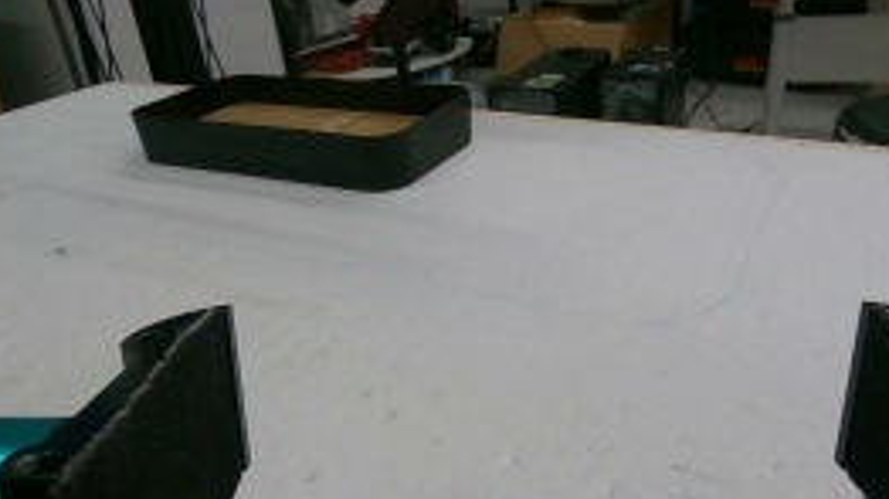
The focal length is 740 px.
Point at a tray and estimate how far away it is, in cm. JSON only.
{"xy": [307, 140], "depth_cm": 38.6}
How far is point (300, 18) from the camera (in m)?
3.263
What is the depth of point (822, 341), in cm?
24.2
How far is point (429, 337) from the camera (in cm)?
26.4
